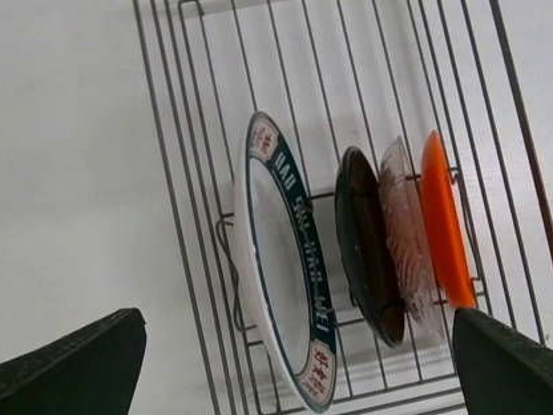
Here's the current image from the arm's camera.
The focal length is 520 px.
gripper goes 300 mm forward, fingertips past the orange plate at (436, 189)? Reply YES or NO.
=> YES.
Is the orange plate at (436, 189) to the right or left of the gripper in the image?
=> Right.
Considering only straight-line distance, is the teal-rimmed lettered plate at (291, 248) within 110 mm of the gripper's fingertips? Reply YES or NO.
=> NO.
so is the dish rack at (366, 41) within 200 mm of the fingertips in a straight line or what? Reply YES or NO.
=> NO.
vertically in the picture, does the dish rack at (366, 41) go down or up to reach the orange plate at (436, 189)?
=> Down.
